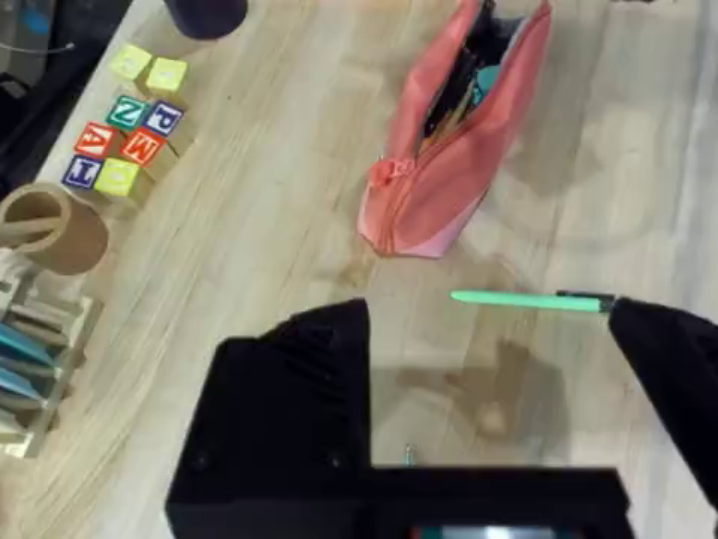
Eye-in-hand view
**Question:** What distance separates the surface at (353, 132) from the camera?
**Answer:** About 488 mm.

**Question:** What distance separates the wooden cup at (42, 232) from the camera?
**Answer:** About 423 mm.

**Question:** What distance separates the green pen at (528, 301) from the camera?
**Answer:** About 423 mm.

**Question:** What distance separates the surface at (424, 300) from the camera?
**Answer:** About 436 mm.

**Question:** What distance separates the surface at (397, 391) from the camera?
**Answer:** About 414 mm.

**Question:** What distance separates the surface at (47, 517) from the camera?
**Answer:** About 404 mm.

